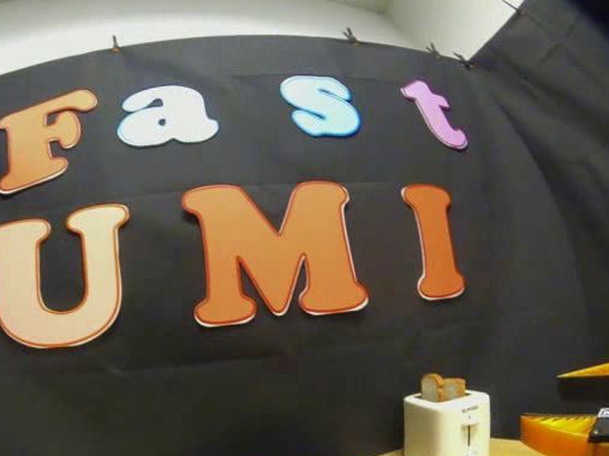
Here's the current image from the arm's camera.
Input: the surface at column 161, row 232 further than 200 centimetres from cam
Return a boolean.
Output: false
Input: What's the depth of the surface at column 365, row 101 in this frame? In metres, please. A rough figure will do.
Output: 1.01 metres.
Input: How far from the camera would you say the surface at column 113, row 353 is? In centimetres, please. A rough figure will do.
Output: Maybe 59 centimetres.
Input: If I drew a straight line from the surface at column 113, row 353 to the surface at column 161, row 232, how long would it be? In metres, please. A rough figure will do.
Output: I'd say 0.28 metres.
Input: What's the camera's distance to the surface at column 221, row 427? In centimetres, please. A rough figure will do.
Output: Roughly 62 centimetres.
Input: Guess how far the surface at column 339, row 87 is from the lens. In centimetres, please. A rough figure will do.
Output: Looks like 100 centimetres.
